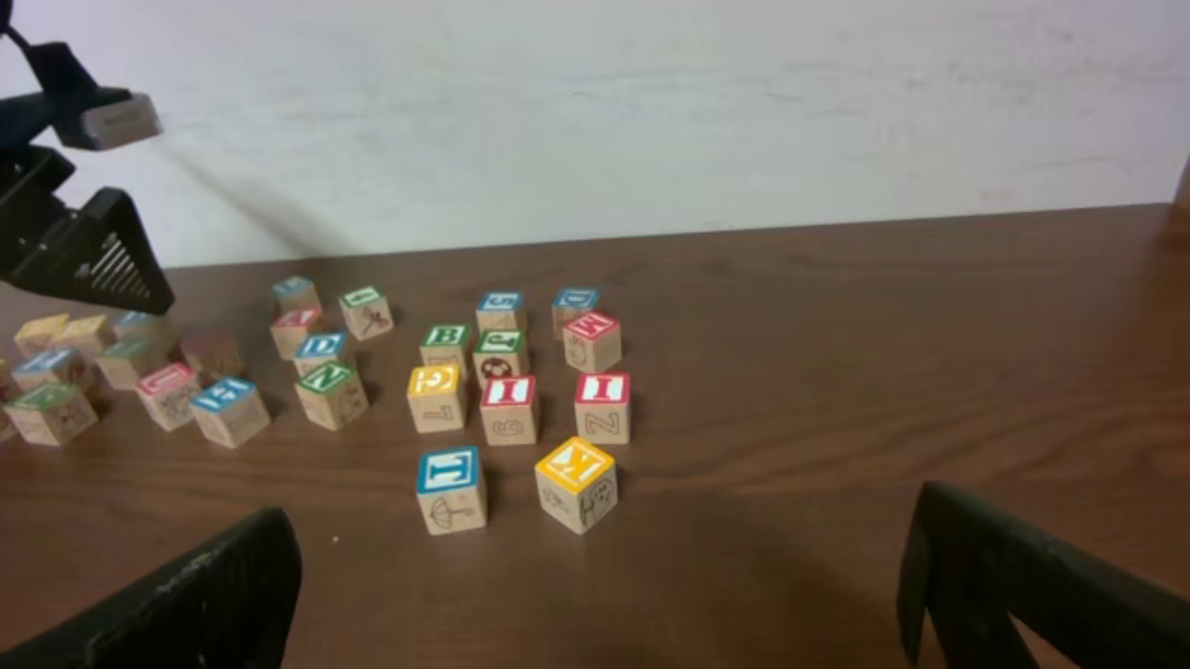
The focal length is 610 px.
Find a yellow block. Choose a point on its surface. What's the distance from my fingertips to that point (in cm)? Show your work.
Where the fingertips would meet: at (588, 553), depth ≈ 9.5 cm
Yellow block: at (577, 472), depth ≈ 29.9 cm
Forward = object depth − fingertip depth = 29.9 − 9.5 = 20.4 cm
Right of the fingertips ≈ -0.6 cm
Down from the fingertips ≈ 3.5 cm
Distance = √(forward² + right² + down²) = √(20.4² + (-0.6)² + 3.5²) = 20.7 cm
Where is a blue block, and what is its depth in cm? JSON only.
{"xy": [449, 478], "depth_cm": 30.2}
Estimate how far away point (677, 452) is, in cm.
35.0
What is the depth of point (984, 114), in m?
0.563
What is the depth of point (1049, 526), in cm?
28.7
